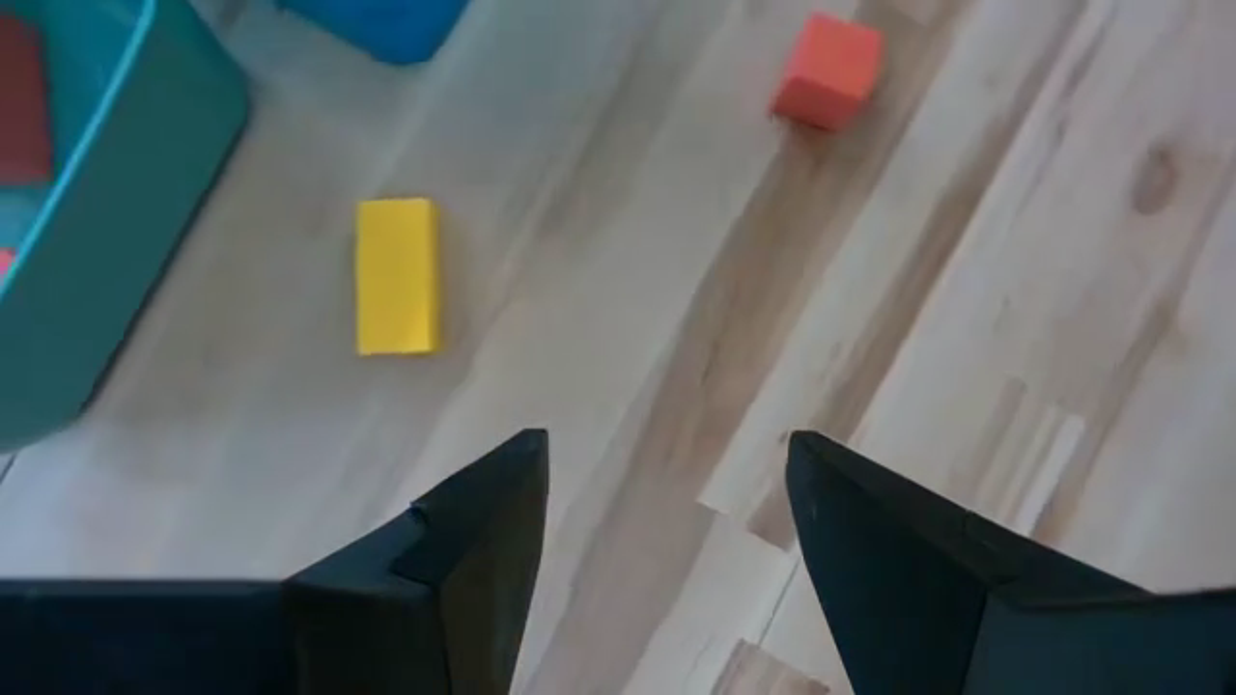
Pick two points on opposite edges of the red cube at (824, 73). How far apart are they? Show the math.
Actual size ≈ 3.5 cm
Edge pixels: (787, 58), (871, 92)
Size in pixels = √((871 − 787)² + (92 − 58)²) = 91 px
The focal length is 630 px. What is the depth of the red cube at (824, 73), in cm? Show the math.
Depth = focal length × actual size / size in pixels = 630 × 3.5 / 91 = 24.2 cm
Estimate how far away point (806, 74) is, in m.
0.237
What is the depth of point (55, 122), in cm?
24.9
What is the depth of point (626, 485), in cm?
25.4
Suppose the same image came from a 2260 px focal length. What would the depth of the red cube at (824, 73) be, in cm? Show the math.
Depth = focal length × actual size / size in pixels = 2260 × 3.5 / 91 = 86.9 cm
